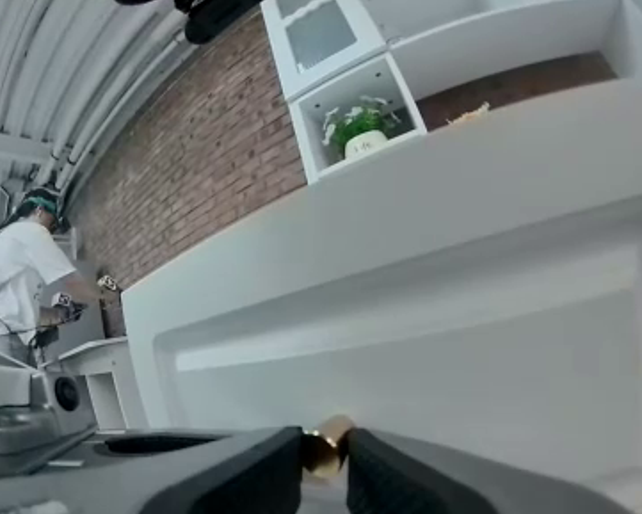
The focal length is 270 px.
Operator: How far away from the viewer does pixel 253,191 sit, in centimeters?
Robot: Maybe 115.1 cm.
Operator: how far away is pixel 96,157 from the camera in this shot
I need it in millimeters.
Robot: Looks like 2106 mm.
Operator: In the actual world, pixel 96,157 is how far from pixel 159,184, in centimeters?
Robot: About 139.5 cm.
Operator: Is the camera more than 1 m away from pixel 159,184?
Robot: Yes
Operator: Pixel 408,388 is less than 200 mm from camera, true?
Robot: Yes
